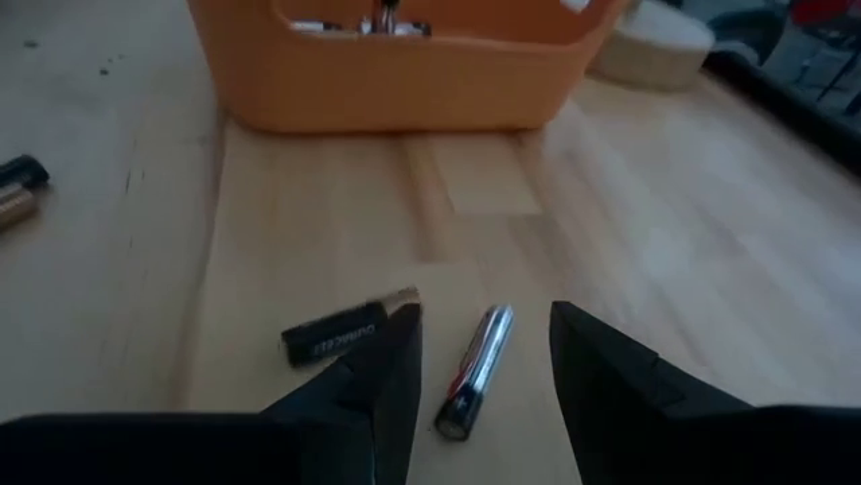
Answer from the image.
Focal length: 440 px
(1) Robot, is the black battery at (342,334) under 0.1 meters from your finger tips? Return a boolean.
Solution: True
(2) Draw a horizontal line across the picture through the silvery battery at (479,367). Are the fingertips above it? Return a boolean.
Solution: True.
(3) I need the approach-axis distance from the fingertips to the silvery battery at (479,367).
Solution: 0.011 meters along the approach axis.
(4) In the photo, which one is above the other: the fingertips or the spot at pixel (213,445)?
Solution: The fingertips appear above the spot at pixel (213,445) in the photo.
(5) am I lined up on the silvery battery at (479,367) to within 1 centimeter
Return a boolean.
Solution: False
